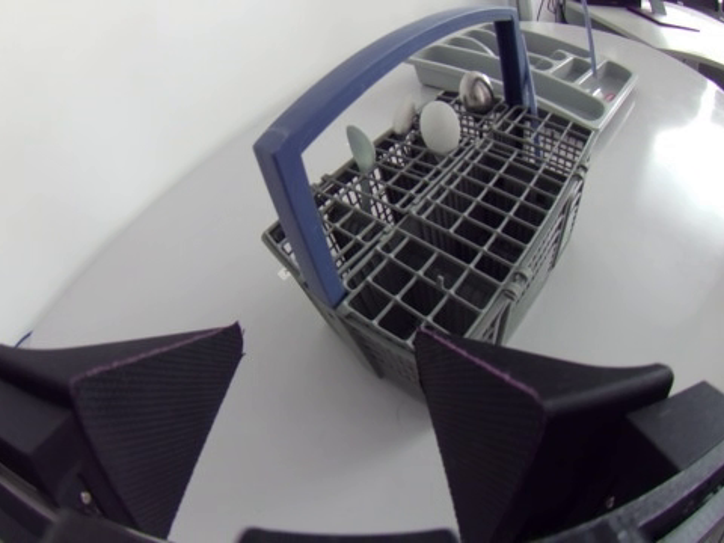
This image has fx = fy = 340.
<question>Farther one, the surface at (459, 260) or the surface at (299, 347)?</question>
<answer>The surface at (299, 347).</answer>
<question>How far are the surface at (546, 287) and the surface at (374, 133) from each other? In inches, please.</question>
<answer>13.3 in.</answer>
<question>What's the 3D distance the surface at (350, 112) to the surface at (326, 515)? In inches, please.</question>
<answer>22.2 in.</answer>
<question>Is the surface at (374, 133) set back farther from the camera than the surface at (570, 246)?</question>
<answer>Yes.</answer>
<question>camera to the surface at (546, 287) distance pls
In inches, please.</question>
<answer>10.6 in.</answer>
